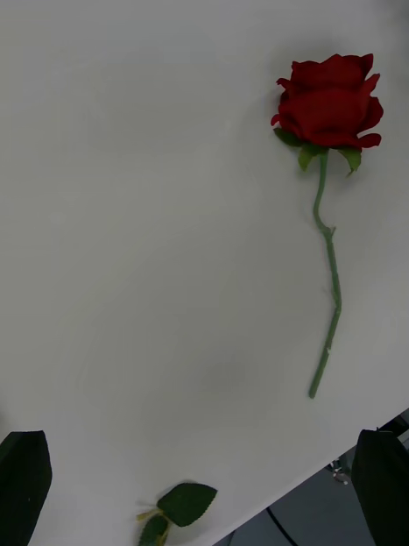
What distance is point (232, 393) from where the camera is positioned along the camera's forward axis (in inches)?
12.51

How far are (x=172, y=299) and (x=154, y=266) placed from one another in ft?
0.103

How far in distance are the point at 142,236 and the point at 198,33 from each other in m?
0.166

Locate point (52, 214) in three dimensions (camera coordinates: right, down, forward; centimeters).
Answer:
(-11.5, -4.5, 25.8)

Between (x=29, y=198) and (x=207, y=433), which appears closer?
(x=29, y=198)

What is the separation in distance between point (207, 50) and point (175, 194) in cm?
11.7

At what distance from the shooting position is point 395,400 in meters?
0.370

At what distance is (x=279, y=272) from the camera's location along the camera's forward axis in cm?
31.3

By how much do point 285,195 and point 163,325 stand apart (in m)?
0.156

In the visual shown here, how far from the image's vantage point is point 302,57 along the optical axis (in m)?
0.292

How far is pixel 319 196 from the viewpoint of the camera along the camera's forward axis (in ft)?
1.022

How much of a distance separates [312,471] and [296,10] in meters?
0.434

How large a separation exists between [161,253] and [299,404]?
0.202 m

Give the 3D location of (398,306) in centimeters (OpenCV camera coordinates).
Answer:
(20.0, 3.4, 35.3)

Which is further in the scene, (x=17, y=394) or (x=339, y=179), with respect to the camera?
(x=339, y=179)

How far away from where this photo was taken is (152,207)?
277 millimetres

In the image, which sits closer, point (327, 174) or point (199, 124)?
point (199, 124)

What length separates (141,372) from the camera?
29.3 cm

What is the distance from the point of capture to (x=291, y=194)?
306mm

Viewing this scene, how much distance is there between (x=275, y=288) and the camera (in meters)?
0.314

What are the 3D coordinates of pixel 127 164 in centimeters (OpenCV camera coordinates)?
(-6.0, -8.5, 26.7)
